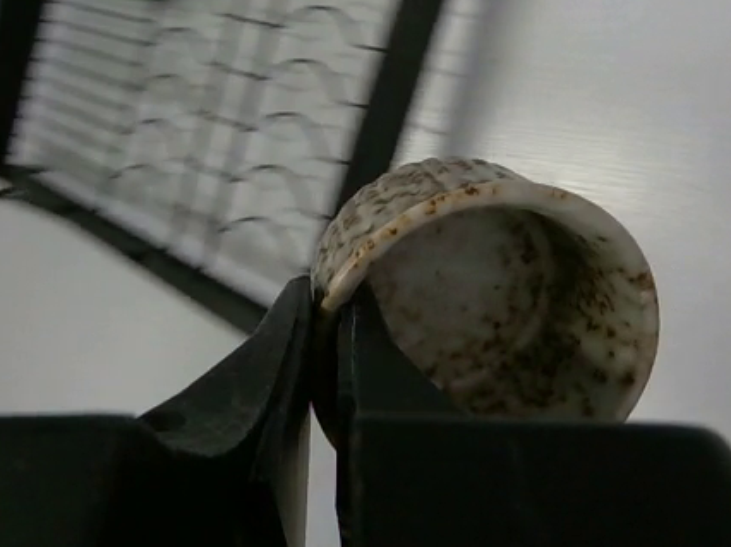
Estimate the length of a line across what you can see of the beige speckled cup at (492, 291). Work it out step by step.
Actual size: about 7.5 cm
Opposite edges: (326, 229), (654, 352)
Size in pixels = sqrt((654 - 326)^2 + (352 - 229)^2) = 350 px
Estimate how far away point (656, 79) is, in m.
0.333
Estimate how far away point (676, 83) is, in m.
0.328
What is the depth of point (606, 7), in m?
0.350
